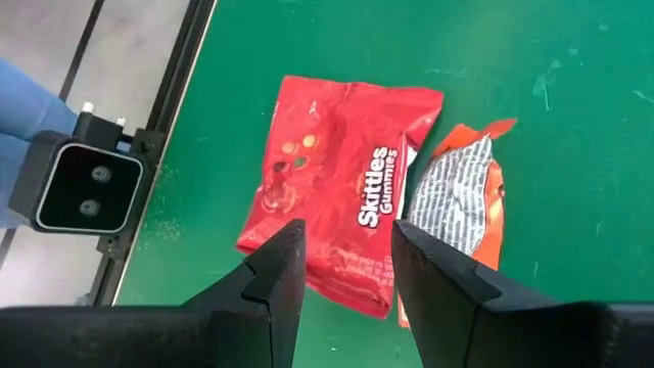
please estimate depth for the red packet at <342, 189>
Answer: about 14 cm
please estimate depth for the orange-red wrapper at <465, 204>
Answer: about 12 cm
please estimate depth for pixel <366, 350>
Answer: about 14 cm
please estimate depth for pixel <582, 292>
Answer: about 11 cm
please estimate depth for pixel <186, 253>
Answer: about 18 cm
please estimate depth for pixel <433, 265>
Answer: about 8 cm
